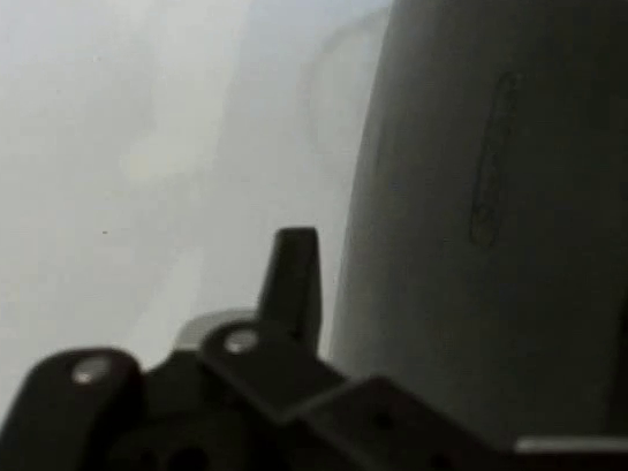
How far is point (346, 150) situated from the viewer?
0.465m

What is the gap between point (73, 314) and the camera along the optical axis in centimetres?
40.6

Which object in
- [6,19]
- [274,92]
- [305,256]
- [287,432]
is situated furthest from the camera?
[274,92]

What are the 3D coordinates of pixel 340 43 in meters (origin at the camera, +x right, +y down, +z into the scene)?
(0.015, -0.105, 0.458)

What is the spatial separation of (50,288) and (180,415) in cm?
30.3

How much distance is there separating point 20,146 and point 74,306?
0.077m

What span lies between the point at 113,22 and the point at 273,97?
8.8cm

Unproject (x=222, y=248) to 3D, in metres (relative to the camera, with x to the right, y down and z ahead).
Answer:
(-0.045, 0.006, 0.437)

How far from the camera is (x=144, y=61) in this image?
0.409 metres

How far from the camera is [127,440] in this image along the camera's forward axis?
10.8 cm

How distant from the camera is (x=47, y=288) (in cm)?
39.9

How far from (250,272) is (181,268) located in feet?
0.122

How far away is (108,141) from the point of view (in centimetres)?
40.4

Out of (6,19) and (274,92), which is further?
(274,92)

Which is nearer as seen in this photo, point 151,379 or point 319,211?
point 151,379

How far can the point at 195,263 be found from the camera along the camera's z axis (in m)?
0.432

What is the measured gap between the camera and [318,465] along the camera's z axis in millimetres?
94

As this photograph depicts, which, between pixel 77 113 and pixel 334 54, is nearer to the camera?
pixel 77 113

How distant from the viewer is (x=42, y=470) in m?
0.094

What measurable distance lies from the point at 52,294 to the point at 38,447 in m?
0.315

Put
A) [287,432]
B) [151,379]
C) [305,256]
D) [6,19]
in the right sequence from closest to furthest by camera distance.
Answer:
[287,432] → [151,379] → [305,256] → [6,19]

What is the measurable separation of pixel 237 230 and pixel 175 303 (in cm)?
4.8

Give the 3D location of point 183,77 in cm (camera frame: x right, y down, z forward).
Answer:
(-6.3, -7.8, 41.8)
